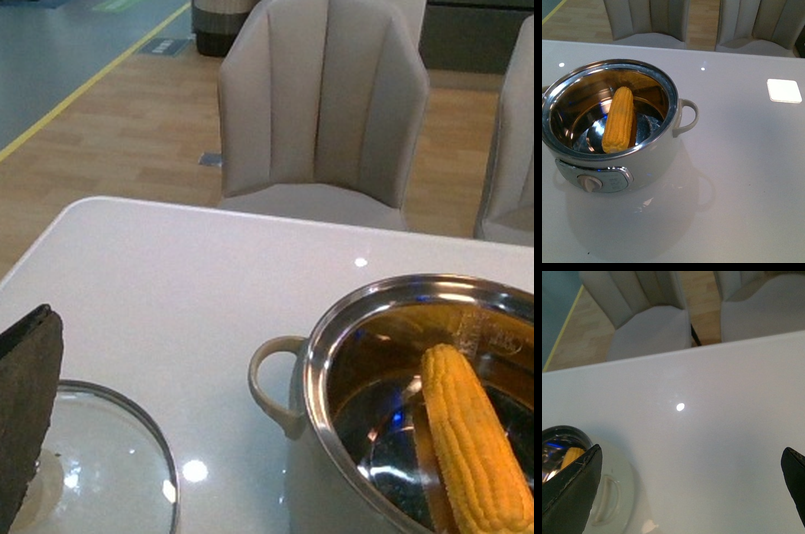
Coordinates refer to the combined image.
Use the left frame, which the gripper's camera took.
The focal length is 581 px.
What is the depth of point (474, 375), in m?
0.44
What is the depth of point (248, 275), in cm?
70.4
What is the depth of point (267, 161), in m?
1.48
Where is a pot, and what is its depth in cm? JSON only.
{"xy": [310, 476], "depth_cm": 35.6}
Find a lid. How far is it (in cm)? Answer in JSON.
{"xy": [109, 482], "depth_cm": 46.2}
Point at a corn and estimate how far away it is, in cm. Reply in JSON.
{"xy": [478, 455], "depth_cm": 37.6}
